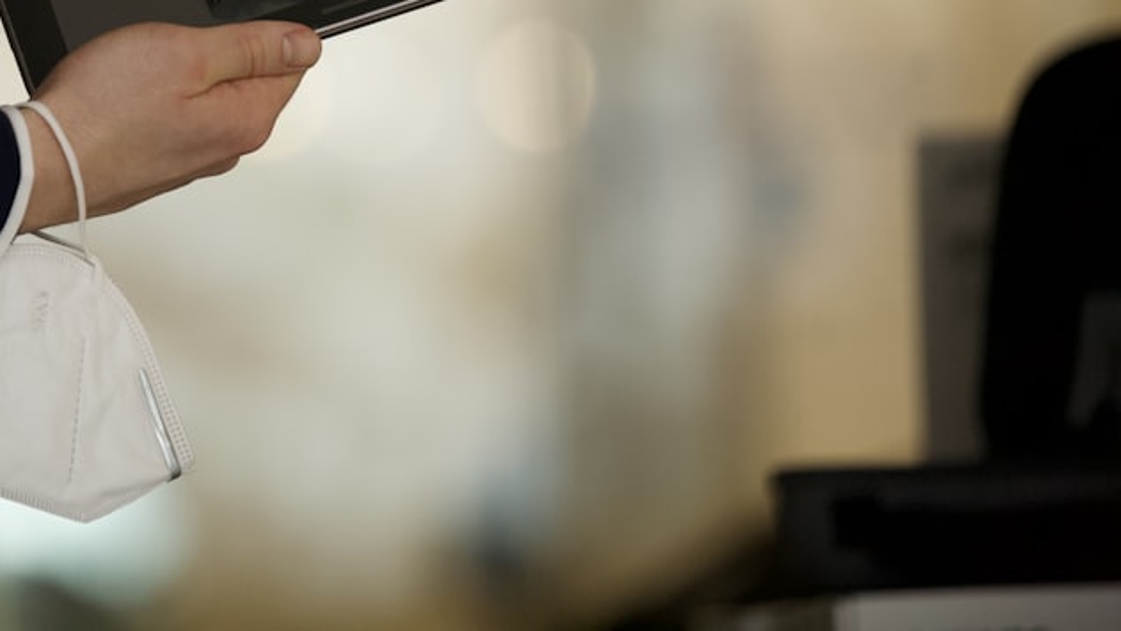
What width must the gripper clear to close on the mask ear loop at (77,192) (centimetres)? Answer in a sentence. The breadth of the mask ear loop at (77,192) is about 3.3 centimeters.
